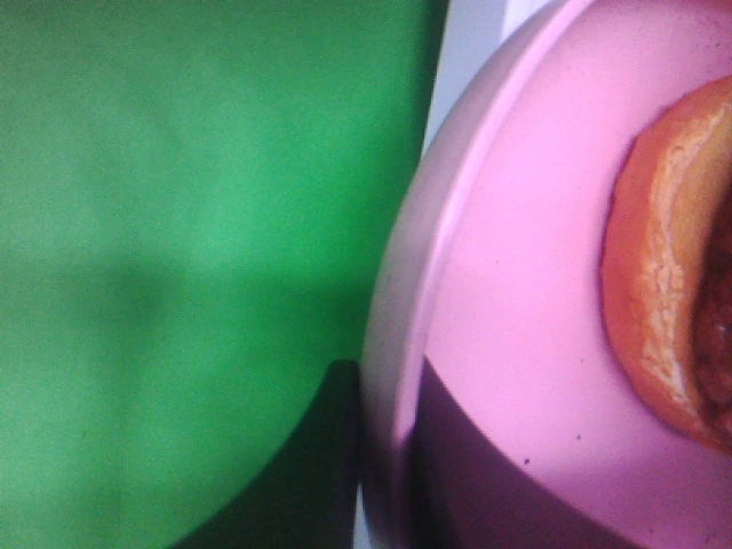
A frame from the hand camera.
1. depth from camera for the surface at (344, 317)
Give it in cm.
about 19.0 centimetres
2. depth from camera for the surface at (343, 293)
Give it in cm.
about 18.9 centimetres
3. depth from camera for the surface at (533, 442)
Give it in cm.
about 14.3 centimetres
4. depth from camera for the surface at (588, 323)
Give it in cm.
about 15.3 centimetres
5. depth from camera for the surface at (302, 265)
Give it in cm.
about 17.9 centimetres
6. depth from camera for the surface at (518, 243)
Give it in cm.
about 13.5 centimetres
